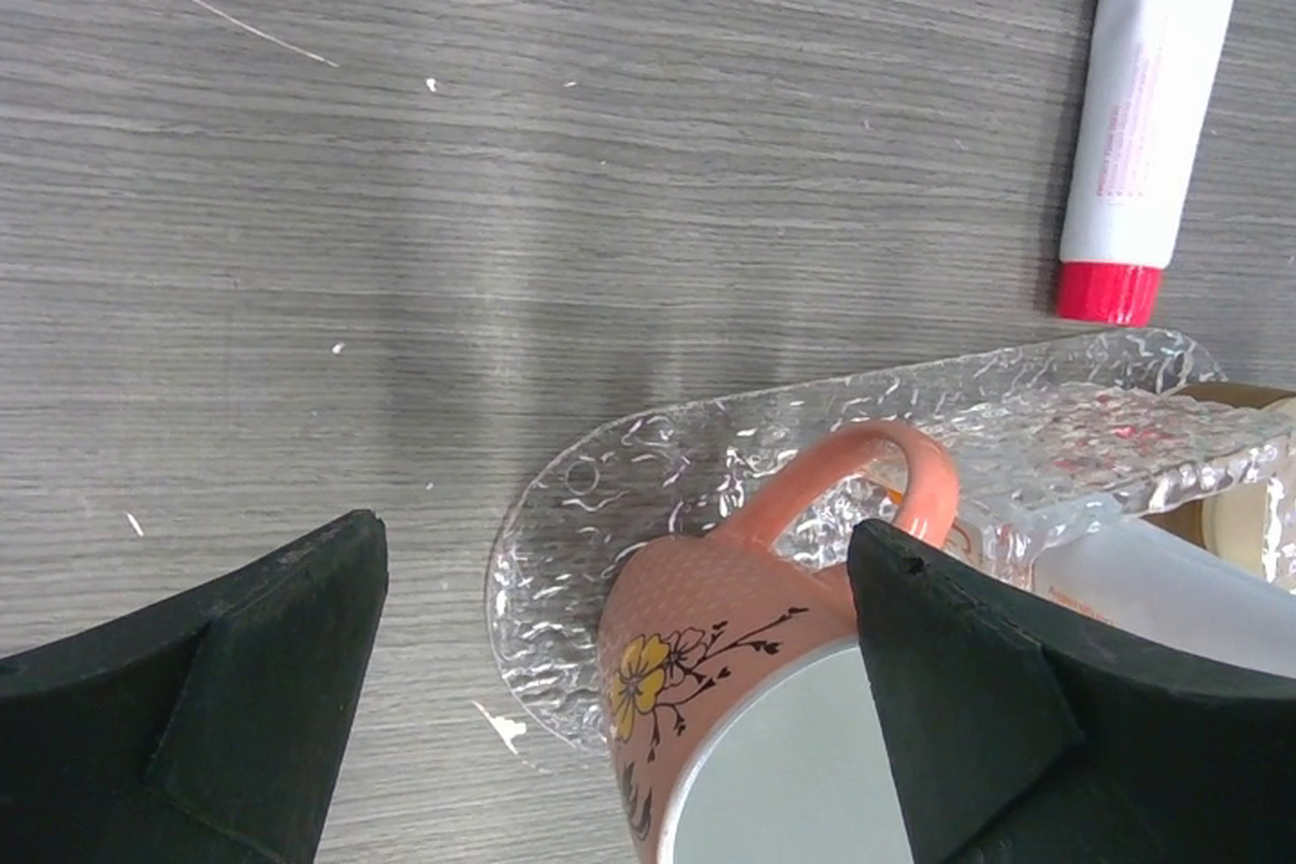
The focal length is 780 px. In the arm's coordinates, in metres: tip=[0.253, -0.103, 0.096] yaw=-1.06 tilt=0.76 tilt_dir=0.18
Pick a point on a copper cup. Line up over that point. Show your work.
Copper cup: at (720, 612)
Going straight down, the gripper lands at: (535, 454)
Gap right in the picture ≈ 0.024 m
Gap up in the picture ≈ -0.022 m
Picture right, in the arm's axes = (cos(yaw), sin(yaw)) = (cos(-1.06), sin(-1.06)) = (0.489, -0.872)
Picture up, in the arm's axes = (-sin(yaw), cos(yaw)) = (0.872, 0.489)
Move = gap right × picture right + gap up × picture up = 0.024 × (0.489, -0.872) + (-0.022) × (0.872, 0.489) = (-0.007, -0.032) m
Target = tip + move = (0.253, -0.103) + (-0.007, -0.032) = (0.246, -0.135) m
Distance to move = √((-0.007)² + (-0.032)²) = 0.033 m
Already lined up (within 0.02 m)? 0.033 ≥ 0.02, so no
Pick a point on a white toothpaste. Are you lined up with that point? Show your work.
White toothpaste: at (1154, 44)
Going straight down, the gripper lands at: (535, 454)
Gap right in the picture ≈ 0.189 m
Gap up in the picture ≈ 0.123 m
Picture right, in the arm's axes = (cos(yaw), sin(yaw)) = (cos(-1.06), sin(-1.06)) = (0.489, -0.872)
Picture up, in the arm's axes = (-sin(yaw), cos(yaw)) = (0.872, 0.489)
Move = gap right × picture right + gap up × picture up = 0.189 × (0.489, -0.872) + 0.123 × (0.872, 0.489) = (0.200, -0.105) m
Target = tip + move = (0.253, -0.103) + (0.200, -0.105) = (0.453, -0.208) m
Distance to move = √(0.200² + (-0.105)²) = 0.226 m
Lined up (within 0.02 m)? 0.226 ≥ 0.02, so no
